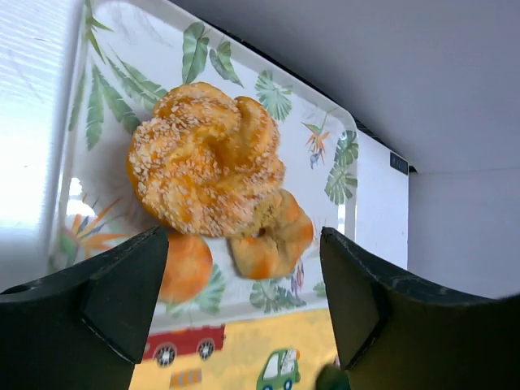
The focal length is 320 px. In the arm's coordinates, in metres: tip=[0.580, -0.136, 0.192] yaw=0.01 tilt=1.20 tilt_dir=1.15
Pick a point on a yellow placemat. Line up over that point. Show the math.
Yellow placemat: at (233, 367)
Spot straight below the gripper: (102, 235)
Offset right in the picture: about 0.157 m
Offset up in the picture: about -0.149 m
Picture right, in the arm's axes = (cos(yaw), sin(yaw)) = (cos(0.01), sin(0.01)) = (1.000, 0.010)
Picture up, in the arm's axes = (-sin(yaw), cos(yaw)) = (-0.010, 1.000)
Move = offset right * picture right + offset up * picture up = 0.157 * (1.000, 0.010) + (-0.149) * (-0.010, 1.000) = (0.158, -0.147) m
Target = tip + move = (0.580, -0.136) + (0.158, -0.147) = (0.738, -0.283) m
Distance to move = sqrt(0.158^2 + (-0.147)^2) = 0.216 m
Lined up already (within 0.02 m)? 0.216 >= 0.02, so no
